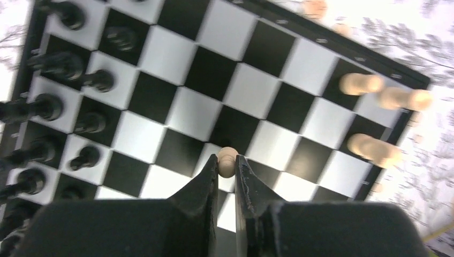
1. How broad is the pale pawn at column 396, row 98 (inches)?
0.5
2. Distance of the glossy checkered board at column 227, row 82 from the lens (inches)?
6.6
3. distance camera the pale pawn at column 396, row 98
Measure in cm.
15.8
